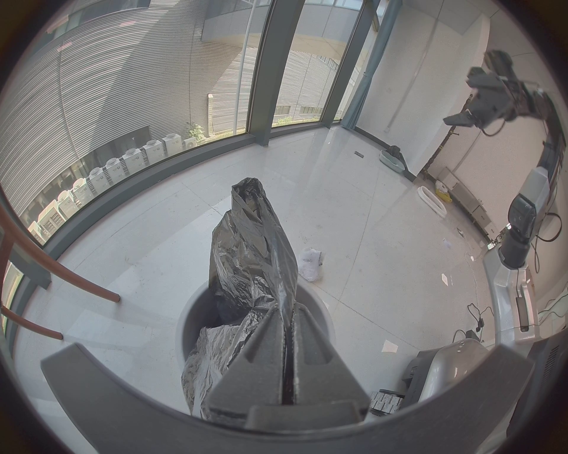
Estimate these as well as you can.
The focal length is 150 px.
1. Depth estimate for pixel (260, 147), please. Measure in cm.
~96.7 cm
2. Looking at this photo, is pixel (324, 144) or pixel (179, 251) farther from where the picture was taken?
pixel (324, 144)
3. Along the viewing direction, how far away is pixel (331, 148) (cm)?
~124.8 cm
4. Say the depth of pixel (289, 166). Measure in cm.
~89.5 cm
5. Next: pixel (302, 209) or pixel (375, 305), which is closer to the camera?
pixel (375, 305)
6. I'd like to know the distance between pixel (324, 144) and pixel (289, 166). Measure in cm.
~63.8 cm
